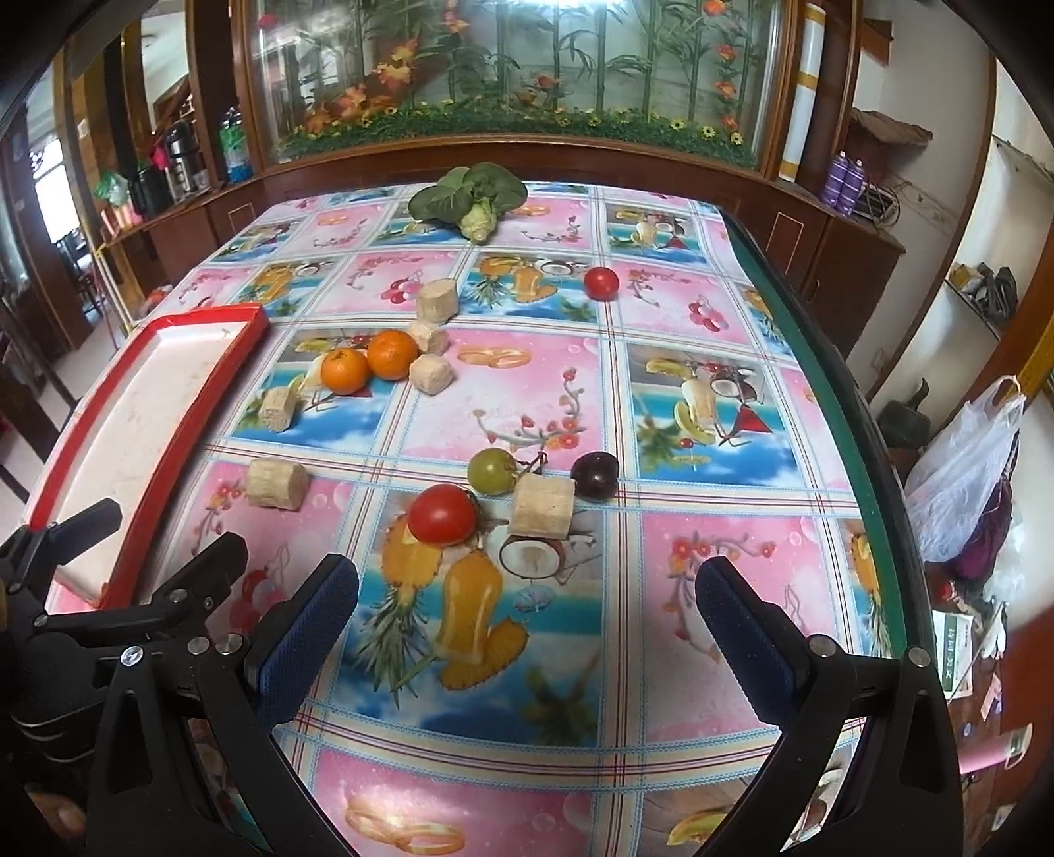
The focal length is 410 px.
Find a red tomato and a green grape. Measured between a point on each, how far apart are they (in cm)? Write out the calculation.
Red tomato: at (441, 516), depth ≈ 18.5 cm
Green grape: at (492, 468), depth ≈ 20.4 cm
Difference in the image plane ≈ 3.1 cm
Depth difference = 20.4 - 18.5 = 1.9 cm
Straight-line distance = sqrt(difference in the image plane^2 + depth difference^2) = sqrt(3.1^2 + 1.9^2) = 3.6 cm
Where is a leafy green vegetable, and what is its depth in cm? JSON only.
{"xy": [470, 198], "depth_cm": 38.4}
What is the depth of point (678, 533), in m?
0.206
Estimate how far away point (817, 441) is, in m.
0.248
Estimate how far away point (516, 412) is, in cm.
25.8
